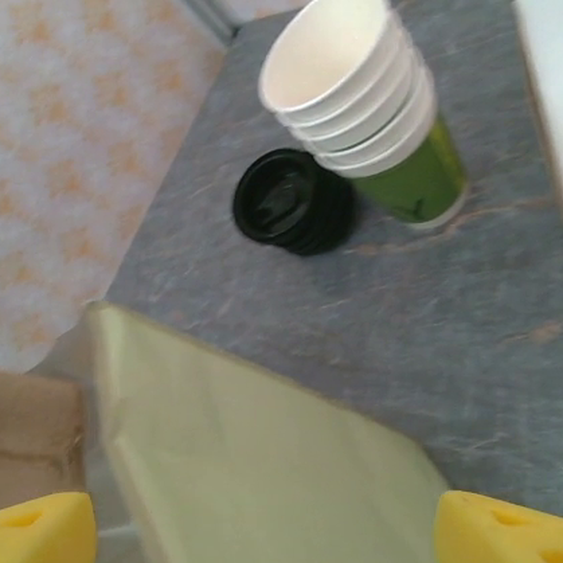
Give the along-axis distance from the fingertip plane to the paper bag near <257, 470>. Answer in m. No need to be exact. 0.07
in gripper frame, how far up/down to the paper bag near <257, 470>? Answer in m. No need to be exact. 0.05 down
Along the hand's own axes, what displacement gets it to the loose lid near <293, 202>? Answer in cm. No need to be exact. 3 to the right, 4 down, 40 forward
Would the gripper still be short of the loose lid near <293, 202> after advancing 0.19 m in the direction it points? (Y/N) Y
